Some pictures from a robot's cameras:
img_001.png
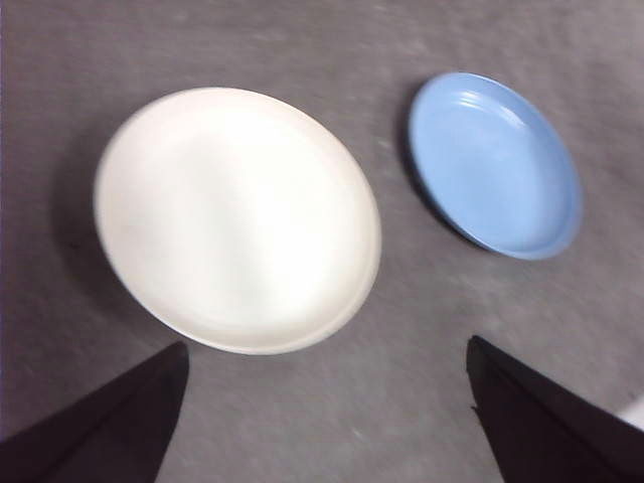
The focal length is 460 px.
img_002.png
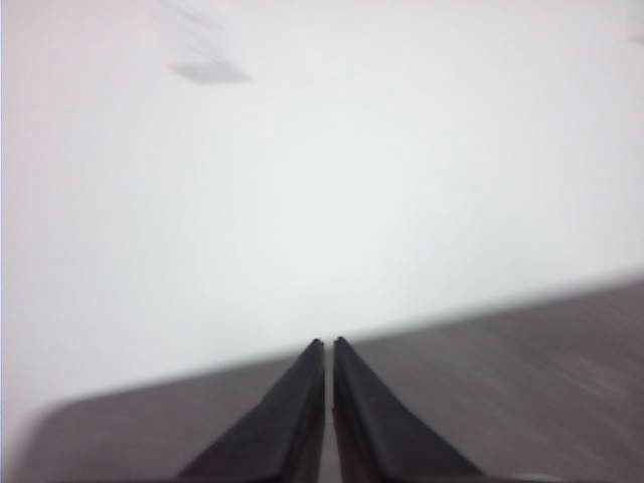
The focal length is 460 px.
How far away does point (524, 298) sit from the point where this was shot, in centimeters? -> approx. 92.5 cm
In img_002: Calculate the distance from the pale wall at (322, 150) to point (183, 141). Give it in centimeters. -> approx. 20.6 cm
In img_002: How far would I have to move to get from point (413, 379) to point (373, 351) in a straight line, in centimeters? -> approx. 10.6 cm
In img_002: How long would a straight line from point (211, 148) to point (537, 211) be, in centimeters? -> approx. 61.1 cm
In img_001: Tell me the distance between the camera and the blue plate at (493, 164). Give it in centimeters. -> approx. 48.4 cm
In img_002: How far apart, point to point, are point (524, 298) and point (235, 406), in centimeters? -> approx. 59.9 cm
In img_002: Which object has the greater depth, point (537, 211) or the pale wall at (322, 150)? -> point (537, 211)
